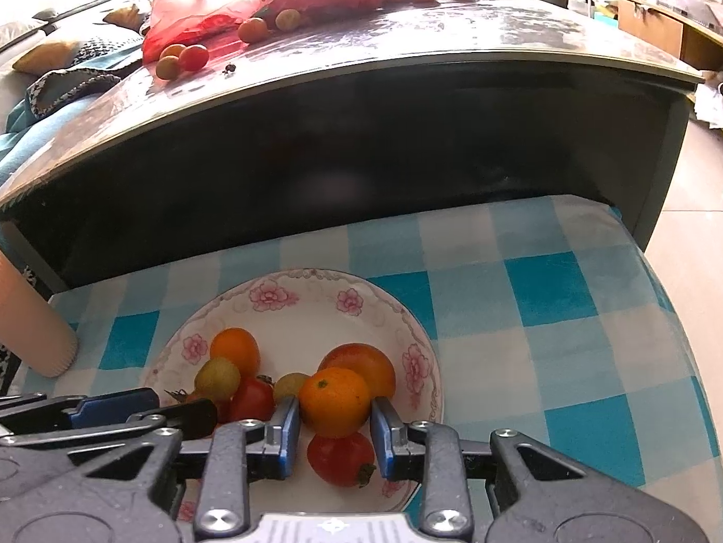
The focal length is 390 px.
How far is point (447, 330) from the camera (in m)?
0.24
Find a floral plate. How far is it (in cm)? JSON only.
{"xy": [297, 314], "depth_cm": 25.6}
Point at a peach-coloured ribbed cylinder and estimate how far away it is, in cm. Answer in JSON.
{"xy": [19, 314], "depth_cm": 24.1}
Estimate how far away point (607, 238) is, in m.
0.24
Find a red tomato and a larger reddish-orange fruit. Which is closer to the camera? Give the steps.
Red tomato: pixel (253, 401), depth ≈ 21.0 cm
Larger reddish-orange fruit: pixel (363, 359), depth ≈ 18.9 cm
Compare the depths: 18.9 < 21.0
Answer: larger reddish-orange fruit
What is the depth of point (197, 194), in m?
0.28
